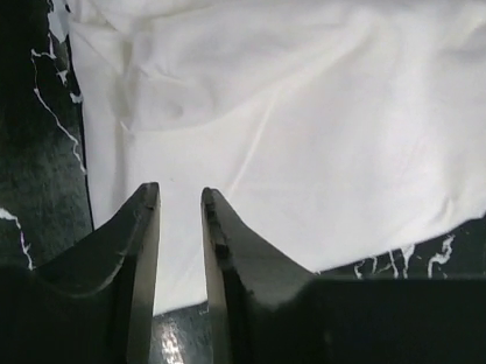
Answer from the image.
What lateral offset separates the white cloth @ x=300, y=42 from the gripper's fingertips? right 0.048 meters
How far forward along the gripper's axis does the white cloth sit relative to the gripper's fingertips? approx. 0.070 meters
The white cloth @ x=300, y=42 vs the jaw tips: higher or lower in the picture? higher
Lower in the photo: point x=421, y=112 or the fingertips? the fingertips
